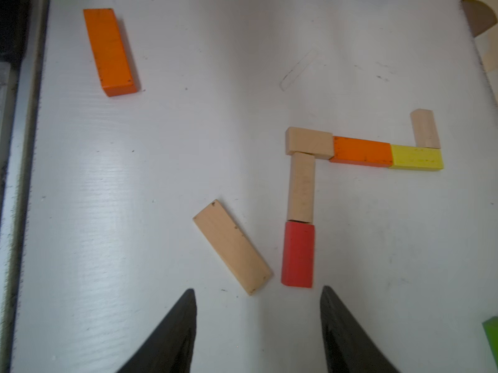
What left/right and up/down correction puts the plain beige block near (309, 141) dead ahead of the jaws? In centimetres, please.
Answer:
right 6.9 / up 1.5
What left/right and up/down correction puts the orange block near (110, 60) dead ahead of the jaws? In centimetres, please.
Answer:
left 15.1 / up 9.8
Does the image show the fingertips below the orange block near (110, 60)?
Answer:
yes
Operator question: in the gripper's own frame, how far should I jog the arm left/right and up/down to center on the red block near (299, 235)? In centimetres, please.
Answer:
right 5.0 / down 6.2
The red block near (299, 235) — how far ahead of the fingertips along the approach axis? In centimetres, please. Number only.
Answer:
11.9
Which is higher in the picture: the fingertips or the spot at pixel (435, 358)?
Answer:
the fingertips
